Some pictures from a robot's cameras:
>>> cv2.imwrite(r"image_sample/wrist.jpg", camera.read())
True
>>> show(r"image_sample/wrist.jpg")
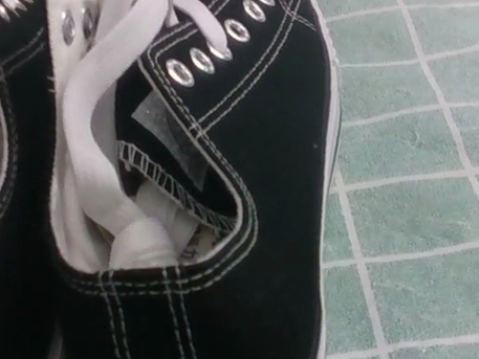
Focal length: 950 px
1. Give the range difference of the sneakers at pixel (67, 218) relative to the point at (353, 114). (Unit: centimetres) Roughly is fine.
-16 centimetres
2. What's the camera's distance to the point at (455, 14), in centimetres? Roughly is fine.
44 centimetres
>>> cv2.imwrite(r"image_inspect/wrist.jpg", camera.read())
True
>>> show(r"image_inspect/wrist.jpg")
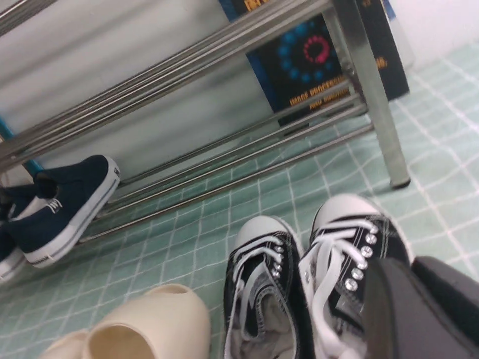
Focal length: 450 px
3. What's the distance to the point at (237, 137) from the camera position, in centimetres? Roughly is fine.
78 centimetres
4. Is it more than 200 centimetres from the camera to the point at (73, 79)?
No
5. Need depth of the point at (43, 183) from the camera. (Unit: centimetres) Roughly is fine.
70 centimetres
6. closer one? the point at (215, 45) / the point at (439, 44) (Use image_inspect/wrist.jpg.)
The point at (215, 45)
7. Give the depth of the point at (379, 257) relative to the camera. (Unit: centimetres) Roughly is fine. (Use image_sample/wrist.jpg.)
32 centimetres
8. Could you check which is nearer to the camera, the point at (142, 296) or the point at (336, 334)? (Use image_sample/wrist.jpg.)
The point at (142, 296)
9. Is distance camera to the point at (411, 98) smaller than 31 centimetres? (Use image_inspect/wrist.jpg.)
No
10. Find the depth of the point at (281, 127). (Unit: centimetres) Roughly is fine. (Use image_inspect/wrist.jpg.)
73 centimetres
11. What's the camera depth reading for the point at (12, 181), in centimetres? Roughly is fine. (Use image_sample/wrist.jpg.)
24 centimetres
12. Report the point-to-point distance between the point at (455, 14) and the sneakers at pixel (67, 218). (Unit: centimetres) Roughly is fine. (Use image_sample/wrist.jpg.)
27 centimetres
